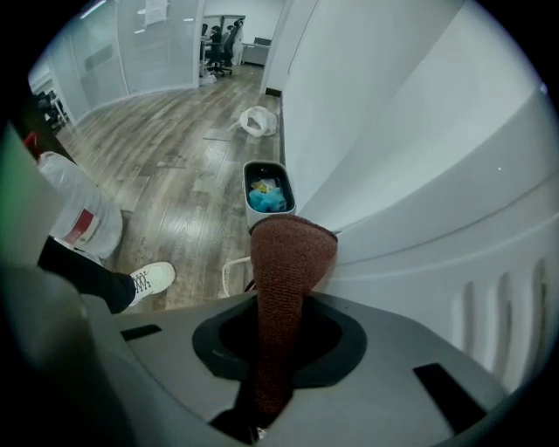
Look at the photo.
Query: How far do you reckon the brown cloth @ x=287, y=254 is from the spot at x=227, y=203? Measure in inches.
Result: 22.0 inches
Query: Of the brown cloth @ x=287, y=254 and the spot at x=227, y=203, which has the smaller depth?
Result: the brown cloth @ x=287, y=254
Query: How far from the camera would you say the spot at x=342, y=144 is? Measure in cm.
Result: 22.4 centimeters
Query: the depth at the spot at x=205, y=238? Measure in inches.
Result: 18.9 inches
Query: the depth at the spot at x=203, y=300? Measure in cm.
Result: 38.9 centimeters
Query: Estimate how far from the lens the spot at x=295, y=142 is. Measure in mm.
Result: 538 millimeters
